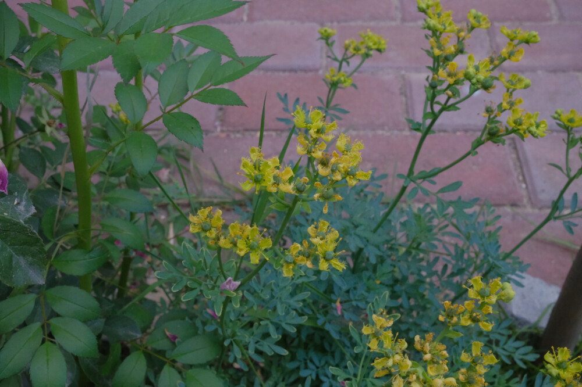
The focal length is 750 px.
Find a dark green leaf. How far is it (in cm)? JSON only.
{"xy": [209, 39], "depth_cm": 41.5}
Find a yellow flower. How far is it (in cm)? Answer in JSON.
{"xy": [258, 171], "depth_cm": 43.5}
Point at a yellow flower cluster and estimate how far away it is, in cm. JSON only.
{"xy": [234, 235], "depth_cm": 45.3}
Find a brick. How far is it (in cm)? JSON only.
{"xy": [441, 153], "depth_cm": 94.2}
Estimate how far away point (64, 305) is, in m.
0.487
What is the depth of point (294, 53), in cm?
108.3
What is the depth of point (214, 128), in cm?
97.9
